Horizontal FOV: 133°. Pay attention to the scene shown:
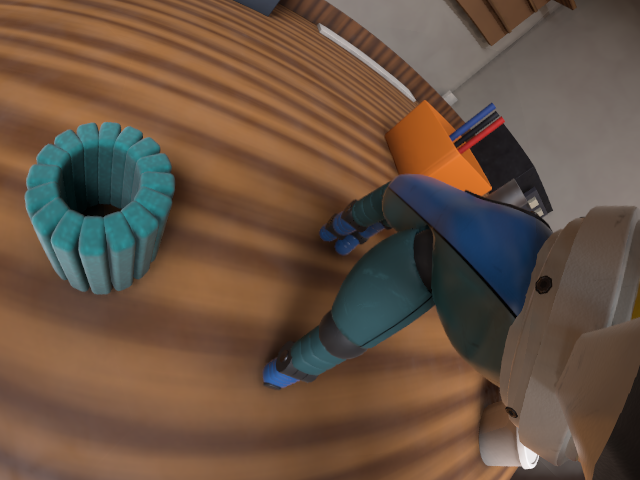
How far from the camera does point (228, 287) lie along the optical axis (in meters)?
0.151

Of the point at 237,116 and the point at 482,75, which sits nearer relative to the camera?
the point at 237,116

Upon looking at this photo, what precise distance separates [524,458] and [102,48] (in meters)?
0.586

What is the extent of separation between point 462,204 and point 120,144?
136 mm

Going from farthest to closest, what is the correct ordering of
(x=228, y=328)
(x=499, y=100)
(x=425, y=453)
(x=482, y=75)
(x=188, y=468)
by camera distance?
(x=482, y=75) > (x=499, y=100) > (x=425, y=453) > (x=228, y=328) > (x=188, y=468)

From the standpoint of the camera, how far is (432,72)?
5.611ft

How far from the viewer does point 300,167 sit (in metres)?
0.247

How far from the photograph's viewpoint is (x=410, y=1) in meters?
1.233

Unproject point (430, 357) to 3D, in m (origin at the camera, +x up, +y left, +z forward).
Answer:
(-0.113, -0.106, 0.234)

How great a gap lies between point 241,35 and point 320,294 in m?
0.387

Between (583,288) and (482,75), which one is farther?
(482,75)

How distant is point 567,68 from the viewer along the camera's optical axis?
102.6 cm

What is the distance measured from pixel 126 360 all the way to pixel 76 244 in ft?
0.203

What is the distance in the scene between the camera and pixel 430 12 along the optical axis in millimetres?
1288

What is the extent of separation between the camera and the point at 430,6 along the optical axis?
1249 mm

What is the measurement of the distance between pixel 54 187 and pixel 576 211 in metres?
1.726

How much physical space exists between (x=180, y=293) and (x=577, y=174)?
1.761 m

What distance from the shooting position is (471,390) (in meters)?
0.254

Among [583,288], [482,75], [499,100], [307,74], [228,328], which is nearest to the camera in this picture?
[583,288]

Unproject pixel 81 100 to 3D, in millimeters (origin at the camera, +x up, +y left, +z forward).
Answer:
(103, 176, 131)

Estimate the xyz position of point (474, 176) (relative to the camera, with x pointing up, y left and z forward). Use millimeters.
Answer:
(90, -219, 342)

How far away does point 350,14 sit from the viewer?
52.48 inches

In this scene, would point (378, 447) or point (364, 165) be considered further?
point (364, 165)
